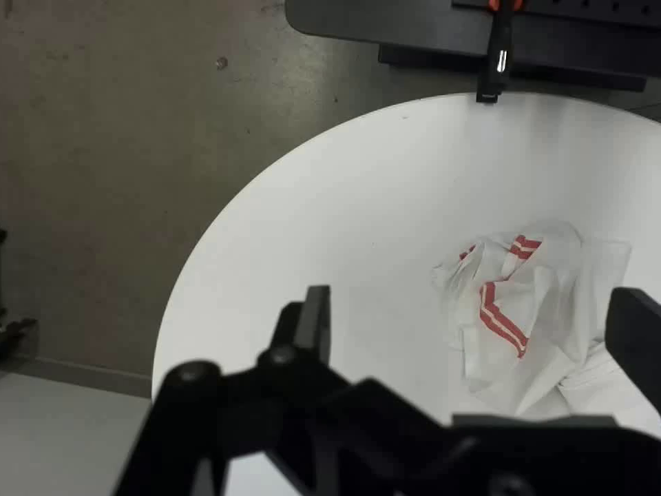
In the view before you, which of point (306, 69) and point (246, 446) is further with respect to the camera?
point (306, 69)

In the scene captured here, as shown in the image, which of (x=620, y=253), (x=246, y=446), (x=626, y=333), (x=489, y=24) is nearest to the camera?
(x=246, y=446)

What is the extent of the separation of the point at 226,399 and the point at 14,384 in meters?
1.804

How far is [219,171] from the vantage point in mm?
1501

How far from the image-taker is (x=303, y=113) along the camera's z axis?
1411mm

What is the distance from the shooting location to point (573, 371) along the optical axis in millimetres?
554

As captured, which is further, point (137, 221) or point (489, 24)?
point (137, 221)

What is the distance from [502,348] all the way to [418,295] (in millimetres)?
124

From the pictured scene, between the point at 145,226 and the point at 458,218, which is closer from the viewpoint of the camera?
the point at 458,218

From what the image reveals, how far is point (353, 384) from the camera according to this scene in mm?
98

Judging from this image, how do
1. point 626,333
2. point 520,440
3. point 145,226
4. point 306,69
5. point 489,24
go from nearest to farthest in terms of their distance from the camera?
point 520,440 → point 626,333 → point 489,24 → point 306,69 → point 145,226

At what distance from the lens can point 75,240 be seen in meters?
1.647

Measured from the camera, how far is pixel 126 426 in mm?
1453

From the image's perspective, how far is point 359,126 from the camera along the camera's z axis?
0.614 m

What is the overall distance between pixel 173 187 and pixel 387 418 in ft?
5.066

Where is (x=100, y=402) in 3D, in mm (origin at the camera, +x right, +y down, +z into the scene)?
(-677, 457, 1555)

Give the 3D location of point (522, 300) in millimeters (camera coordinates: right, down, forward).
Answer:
(218, 59, 558)

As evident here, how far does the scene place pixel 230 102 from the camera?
57.09 inches

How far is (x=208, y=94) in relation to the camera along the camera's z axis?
1.460 metres

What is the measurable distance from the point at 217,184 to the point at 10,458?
2.795 feet

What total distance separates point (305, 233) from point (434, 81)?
32.91 inches

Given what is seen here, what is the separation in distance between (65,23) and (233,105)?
54.5cm

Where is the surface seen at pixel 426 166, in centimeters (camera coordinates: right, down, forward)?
(11.6, -9.9, 60.4)
